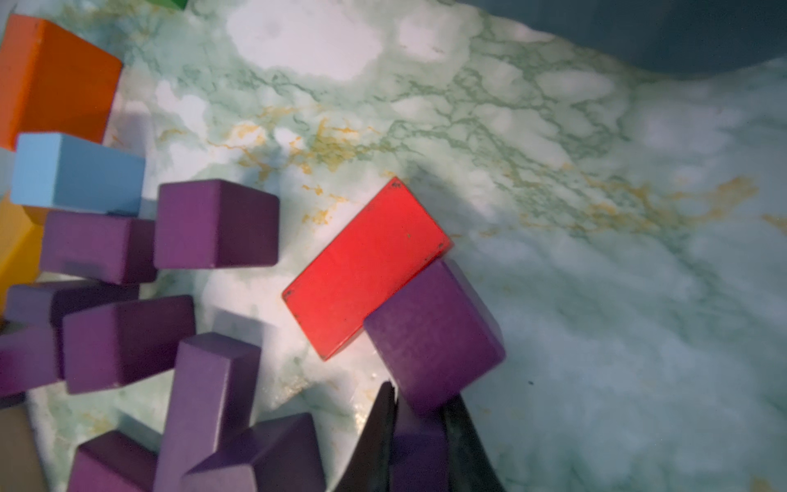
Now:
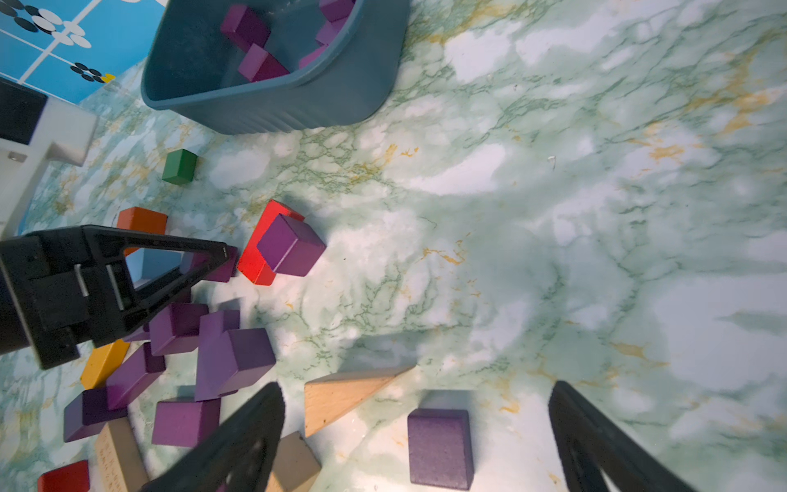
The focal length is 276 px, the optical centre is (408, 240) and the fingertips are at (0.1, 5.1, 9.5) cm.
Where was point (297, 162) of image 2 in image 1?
[455, 92]
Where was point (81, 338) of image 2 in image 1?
out of view
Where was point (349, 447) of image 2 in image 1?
out of view
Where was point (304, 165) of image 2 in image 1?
[472, 109]
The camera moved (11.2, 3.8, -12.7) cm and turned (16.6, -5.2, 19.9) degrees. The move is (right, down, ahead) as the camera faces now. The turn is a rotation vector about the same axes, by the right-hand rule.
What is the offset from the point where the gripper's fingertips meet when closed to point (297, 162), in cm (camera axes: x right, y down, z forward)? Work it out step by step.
Match in image 1: (455, 92)
Lens distortion: small
Corrected for the turn = (455, 92) rotated by (-16.6, 5.2, -19.9) degrees = (439, 171)
Shift in x = 439 - 297 = 142 px
Pixels from centre = 439 - 408 = 31 px
Depth = (focal length * move right - pixels from centre * move ahead) / shift = (276 * 11.2 - 31 * (-12.7)) / 142 = (3091.2 - (-393.7)) / 142 = 3484.9 / 142 = 24.5 cm
Right of the camera ~ -9.9 cm
Down from the camera ~ -6.5 cm
From the fingertips = (right, down, depth) - fingertips = (-9.9, -6.5, 24.5) - (0.1, 5.1, 9.5) = (-10.0, -11.6, 15.0) cm
Between the fingers? no
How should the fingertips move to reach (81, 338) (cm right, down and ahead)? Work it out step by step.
Match in image 1: out of view, so can't triangulate
Depth ~ 17.1 cm
Right of the camera ~ -20.3 cm
Down from the camera ~ 5.7 cm
From the fingertips = (right, down, depth) - fingertips = (-20.3, 5.7, 17.1) - (0.1, 5.1, 9.5) = (-20.4, 0.6, 7.6) cm
Between the fingers? no
